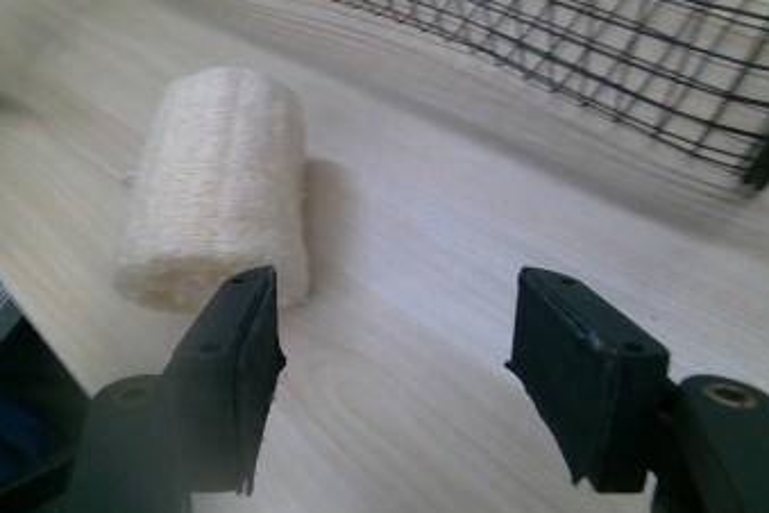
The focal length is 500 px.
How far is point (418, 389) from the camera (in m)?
0.169
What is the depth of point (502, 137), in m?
0.189
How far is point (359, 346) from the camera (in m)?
0.181
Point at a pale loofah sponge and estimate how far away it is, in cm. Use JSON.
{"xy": [214, 221], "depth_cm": 15.0}
